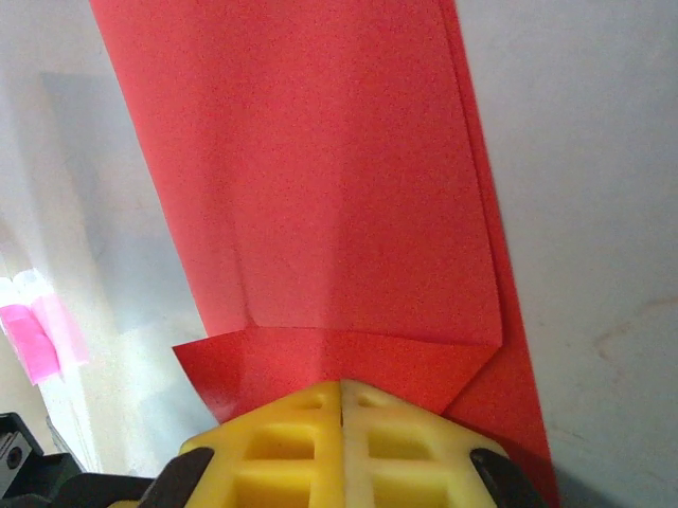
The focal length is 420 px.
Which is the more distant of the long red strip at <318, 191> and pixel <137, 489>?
pixel <137, 489>
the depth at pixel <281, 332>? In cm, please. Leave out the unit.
10.4
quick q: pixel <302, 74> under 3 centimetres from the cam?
nope
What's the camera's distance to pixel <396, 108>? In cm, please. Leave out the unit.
6.5
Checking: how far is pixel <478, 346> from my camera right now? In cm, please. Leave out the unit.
6.7
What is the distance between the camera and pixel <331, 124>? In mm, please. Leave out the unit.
75
